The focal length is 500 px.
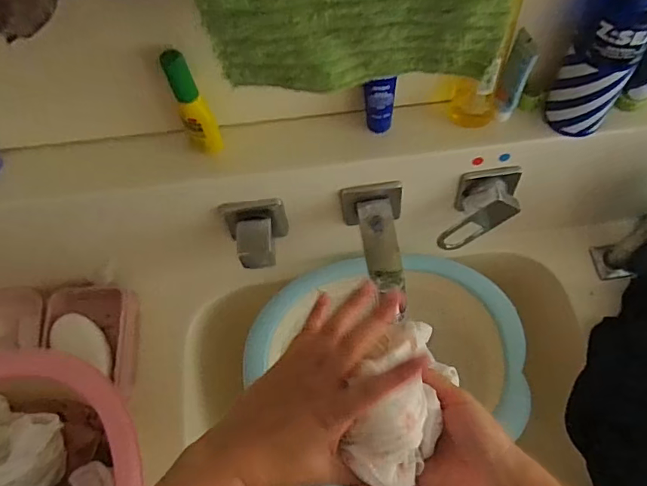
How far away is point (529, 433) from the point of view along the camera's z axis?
51.7 centimetres

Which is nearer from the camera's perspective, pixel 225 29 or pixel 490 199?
pixel 225 29

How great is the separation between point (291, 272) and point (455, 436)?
34.4 centimetres

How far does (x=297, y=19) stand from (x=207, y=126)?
0.178m

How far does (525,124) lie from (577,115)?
0.174 ft

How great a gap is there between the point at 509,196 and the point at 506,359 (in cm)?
19.1

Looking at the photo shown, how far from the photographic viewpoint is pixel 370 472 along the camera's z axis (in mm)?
319

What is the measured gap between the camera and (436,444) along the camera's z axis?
36.1cm

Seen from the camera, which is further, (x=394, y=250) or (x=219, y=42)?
(x=394, y=250)

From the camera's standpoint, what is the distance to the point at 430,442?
0.358 m

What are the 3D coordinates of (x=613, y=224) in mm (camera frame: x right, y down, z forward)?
(362, -22, 596)

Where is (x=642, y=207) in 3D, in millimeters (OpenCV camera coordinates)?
(375, -40, 559)

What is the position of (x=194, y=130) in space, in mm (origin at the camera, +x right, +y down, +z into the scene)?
(-108, -95, 454)

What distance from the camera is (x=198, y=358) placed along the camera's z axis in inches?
22.73

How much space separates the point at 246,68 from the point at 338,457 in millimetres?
261

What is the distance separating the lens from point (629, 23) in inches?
14.45

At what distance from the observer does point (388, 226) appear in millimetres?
484

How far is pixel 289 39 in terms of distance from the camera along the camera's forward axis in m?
0.309

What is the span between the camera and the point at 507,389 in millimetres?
543

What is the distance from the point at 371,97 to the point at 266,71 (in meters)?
0.136
